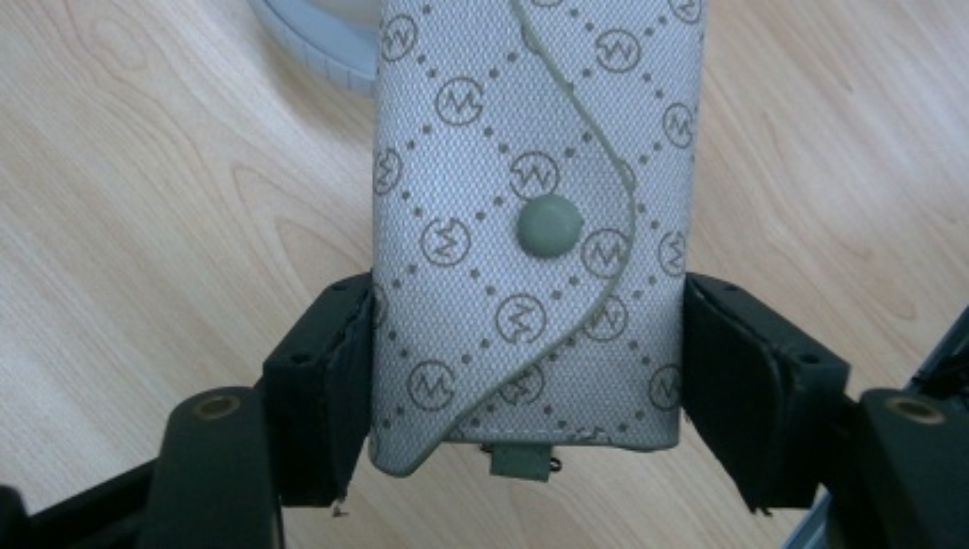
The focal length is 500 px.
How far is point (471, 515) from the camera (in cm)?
20.7
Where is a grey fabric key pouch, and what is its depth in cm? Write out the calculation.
Location: (540, 90)
Opposite edges: (376, 235), (685, 240)
Size in the image = √((685 − 376)² + (240 − 235)²) = 309 px
True size ≈ 5.4 cm
Distance from the camera = focal length × true size / size in the image = 500 × 5.4 / 309 = 8.7 cm
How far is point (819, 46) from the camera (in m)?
0.274
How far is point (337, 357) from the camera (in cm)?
7.0
